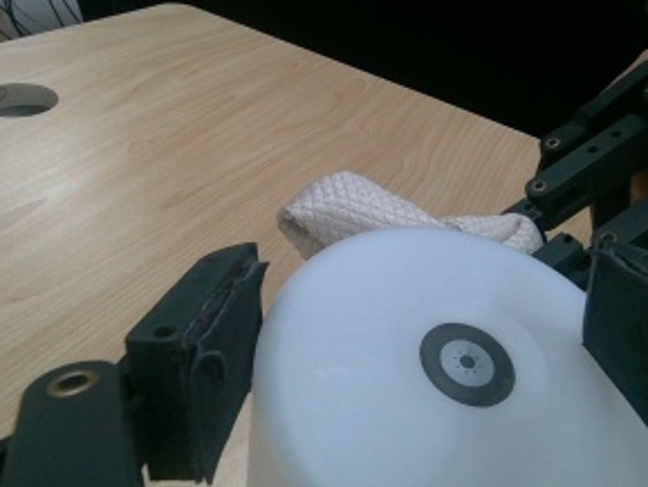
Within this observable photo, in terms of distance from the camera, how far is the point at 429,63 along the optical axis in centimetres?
66.4

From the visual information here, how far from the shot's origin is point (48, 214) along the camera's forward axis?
0.281 m

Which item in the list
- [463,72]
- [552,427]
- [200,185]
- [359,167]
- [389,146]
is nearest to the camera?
[552,427]

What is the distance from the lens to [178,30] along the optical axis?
0.489m

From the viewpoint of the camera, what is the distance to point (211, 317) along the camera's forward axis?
0.236ft

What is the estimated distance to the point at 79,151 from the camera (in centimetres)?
32.6

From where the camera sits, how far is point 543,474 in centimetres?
7.0

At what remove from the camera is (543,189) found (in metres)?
0.165

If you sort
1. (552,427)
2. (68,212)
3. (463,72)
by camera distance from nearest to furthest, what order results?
1. (552,427)
2. (68,212)
3. (463,72)

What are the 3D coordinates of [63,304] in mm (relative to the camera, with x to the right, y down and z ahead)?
(-120, 28, 238)

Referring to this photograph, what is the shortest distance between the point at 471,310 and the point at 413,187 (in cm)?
25.1

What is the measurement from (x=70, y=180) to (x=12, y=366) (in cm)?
12.9

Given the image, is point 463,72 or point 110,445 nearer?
point 110,445

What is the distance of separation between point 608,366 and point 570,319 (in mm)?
13

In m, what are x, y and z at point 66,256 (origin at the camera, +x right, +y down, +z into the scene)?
(-0.129, 0.007, 0.259)

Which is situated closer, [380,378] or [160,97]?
[380,378]

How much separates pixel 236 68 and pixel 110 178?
0.619 ft

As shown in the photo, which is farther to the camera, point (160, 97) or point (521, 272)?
point (160, 97)

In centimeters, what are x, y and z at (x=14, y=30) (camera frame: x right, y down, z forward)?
(-87.7, -60.9, 148.2)

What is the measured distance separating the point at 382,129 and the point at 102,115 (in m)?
0.209

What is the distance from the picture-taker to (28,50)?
0.416 meters

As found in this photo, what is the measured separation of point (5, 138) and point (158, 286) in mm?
163

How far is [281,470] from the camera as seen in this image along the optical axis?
0.251ft
